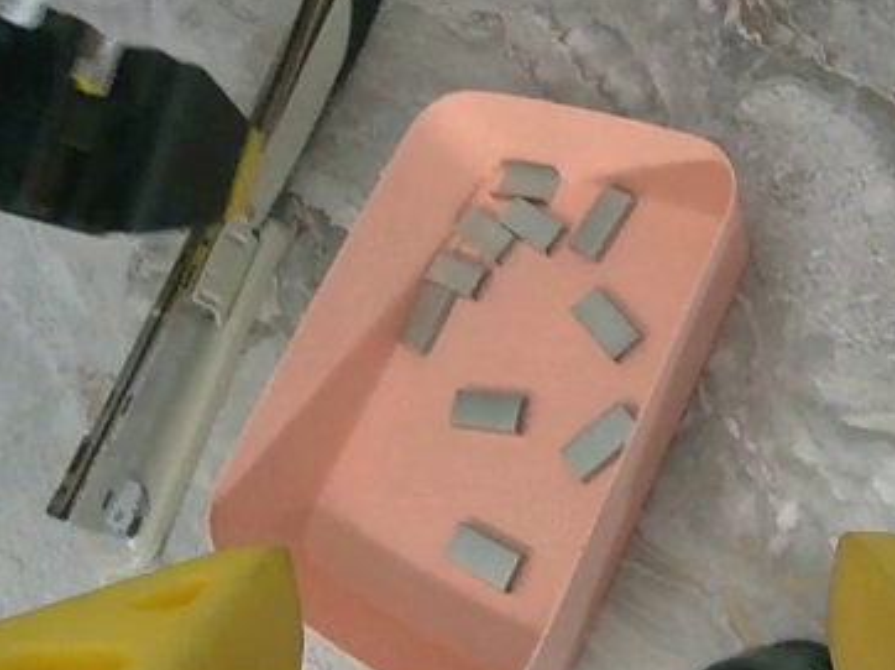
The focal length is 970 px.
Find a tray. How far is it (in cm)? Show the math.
Pixel: (681, 347)
Edge pixels: (354, 656), (622, 118)
Span in pixels = √((622 - 354)² + (656 - 118)²) = 601 px
Physical span ≈ 18.4 cm
Distance from the camera = focal length · physical span / span in pixels = 970 · 18.4 / 601 = 29.7 cm
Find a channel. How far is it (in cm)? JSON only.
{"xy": [181, 381], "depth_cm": 38.7}
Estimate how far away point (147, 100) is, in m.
0.311
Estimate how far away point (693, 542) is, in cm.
29.0
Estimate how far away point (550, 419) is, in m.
0.325
